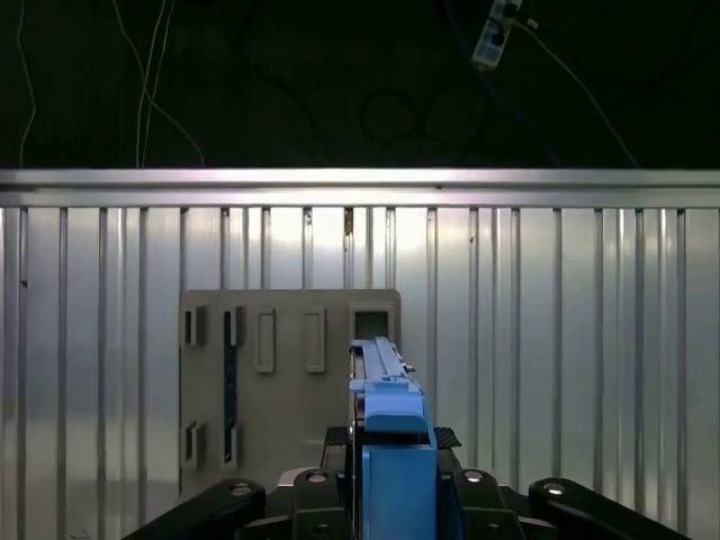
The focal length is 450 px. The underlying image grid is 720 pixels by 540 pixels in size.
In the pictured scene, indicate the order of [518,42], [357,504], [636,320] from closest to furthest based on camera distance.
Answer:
[357,504], [636,320], [518,42]

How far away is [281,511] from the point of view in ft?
0.352

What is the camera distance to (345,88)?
1.269 meters

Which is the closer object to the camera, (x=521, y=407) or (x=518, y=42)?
(x=521, y=407)

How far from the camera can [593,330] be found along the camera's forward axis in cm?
42.6

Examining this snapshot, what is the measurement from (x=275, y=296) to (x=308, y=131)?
0.956m

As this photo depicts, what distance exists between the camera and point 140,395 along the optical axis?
1.419 ft

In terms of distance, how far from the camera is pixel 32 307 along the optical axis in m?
0.432

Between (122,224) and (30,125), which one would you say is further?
(30,125)

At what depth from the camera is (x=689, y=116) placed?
1.259 meters

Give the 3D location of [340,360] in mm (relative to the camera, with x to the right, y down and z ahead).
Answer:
(-16, 80, 419)

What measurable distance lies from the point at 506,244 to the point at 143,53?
4.305 feet

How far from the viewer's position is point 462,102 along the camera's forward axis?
1.261 meters

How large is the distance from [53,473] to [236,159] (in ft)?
3.281

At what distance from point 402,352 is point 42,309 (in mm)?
353

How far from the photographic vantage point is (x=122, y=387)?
0.434 m

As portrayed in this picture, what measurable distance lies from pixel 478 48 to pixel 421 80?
185 mm

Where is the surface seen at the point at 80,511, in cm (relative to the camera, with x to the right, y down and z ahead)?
(-27.0, 23.0, 43.0)

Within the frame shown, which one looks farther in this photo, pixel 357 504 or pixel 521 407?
pixel 521 407

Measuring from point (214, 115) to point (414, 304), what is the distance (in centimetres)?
108.8

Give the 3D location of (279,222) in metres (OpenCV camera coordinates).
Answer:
(-0.075, -0.051, 0.431)

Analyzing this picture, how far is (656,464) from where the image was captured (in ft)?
1.388

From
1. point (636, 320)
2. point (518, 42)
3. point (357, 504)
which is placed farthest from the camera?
point (518, 42)
